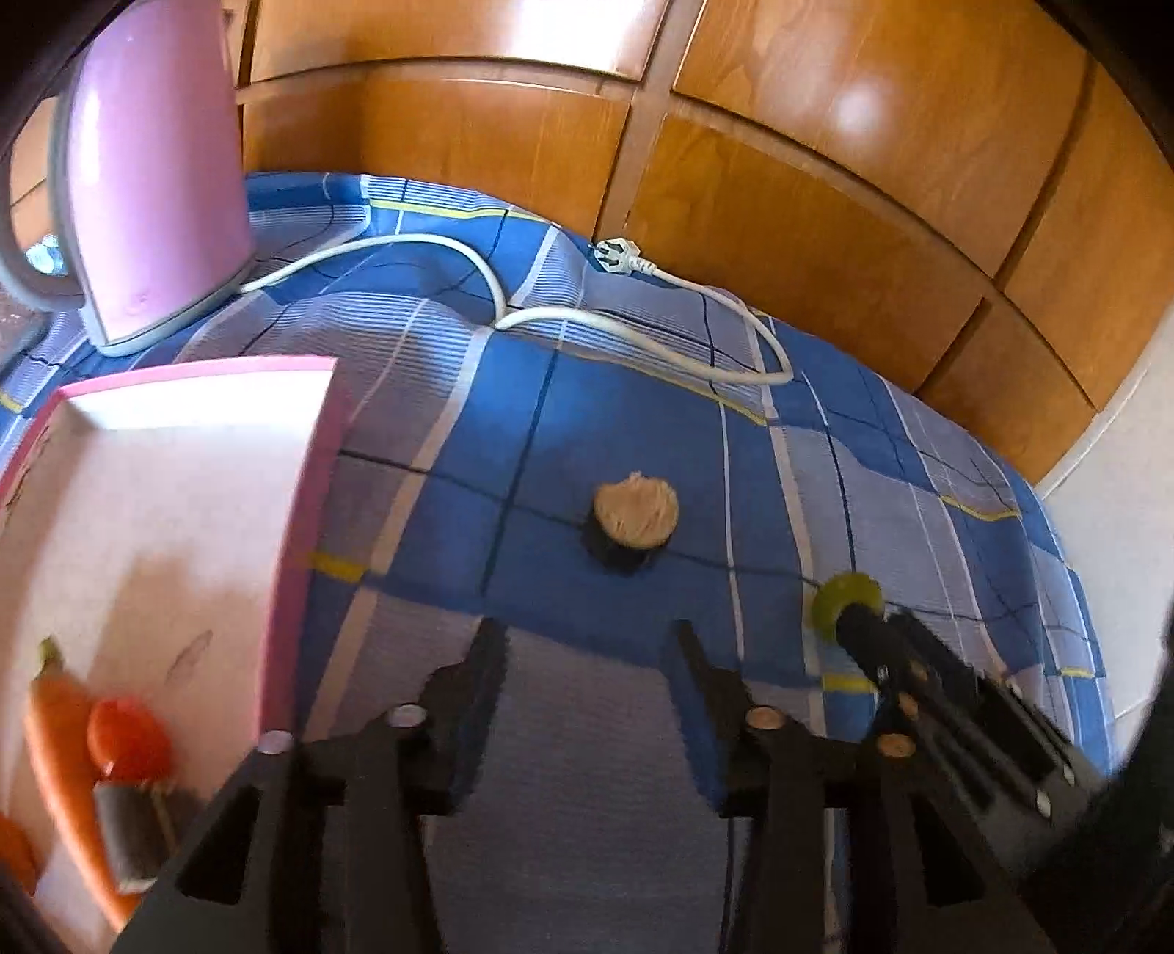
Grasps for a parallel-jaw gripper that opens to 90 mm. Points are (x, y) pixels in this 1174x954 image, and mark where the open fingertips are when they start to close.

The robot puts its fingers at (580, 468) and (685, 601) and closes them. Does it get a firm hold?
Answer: Yes

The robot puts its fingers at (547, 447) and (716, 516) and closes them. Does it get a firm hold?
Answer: No

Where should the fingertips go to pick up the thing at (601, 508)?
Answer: [[564, 493], [682, 568]]

